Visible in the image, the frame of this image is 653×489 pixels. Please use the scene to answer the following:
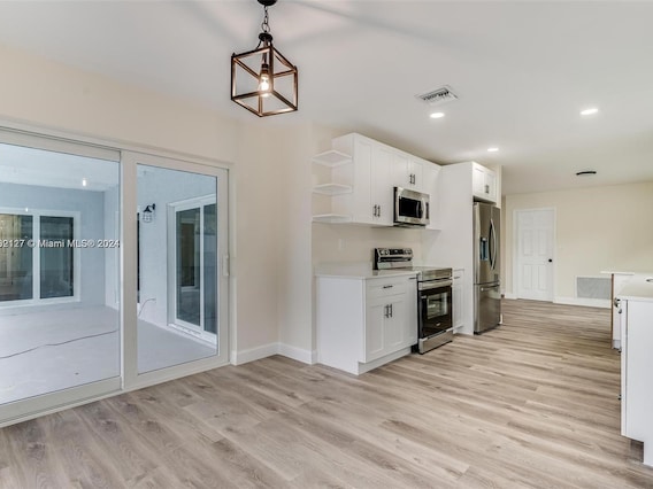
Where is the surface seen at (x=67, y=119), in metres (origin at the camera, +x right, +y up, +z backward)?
(-1.89, 0.91, -2.68)

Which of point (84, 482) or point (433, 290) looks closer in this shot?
point (84, 482)

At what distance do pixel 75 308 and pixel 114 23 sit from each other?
2154 millimetres

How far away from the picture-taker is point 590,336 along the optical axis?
4.62 metres

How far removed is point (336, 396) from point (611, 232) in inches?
279

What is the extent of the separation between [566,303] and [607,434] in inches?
237

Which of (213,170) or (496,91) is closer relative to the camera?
(496,91)

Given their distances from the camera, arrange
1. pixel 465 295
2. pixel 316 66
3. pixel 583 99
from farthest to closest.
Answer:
1. pixel 465 295
2. pixel 583 99
3. pixel 316 66

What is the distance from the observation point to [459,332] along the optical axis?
4.89 m

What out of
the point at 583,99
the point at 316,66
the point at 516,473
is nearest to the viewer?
the point at 516,473

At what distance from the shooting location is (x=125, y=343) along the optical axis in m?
3.05

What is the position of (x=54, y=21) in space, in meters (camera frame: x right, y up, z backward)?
(-1.60, 1.32, -2.16)

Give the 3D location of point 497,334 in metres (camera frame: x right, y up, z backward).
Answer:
(2.35, -1.24, -4.78)

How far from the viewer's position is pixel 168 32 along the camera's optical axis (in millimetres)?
2234

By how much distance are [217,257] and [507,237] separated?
23.3 ft

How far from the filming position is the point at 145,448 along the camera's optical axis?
2196 mm

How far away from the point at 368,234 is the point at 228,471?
9.85 feet

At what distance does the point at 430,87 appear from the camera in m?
2.90

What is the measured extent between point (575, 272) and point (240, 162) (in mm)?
7175

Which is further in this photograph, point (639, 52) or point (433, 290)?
point (433, 290)

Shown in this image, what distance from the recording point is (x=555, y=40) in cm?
220

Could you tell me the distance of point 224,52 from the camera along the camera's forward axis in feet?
8.03

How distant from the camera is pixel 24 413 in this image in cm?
259
